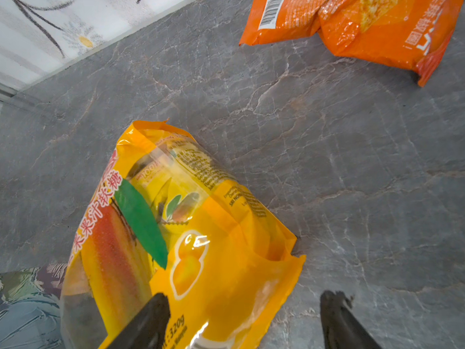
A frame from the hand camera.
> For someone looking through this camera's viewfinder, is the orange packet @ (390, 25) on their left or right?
right
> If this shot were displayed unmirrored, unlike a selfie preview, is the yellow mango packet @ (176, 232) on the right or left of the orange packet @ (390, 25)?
left
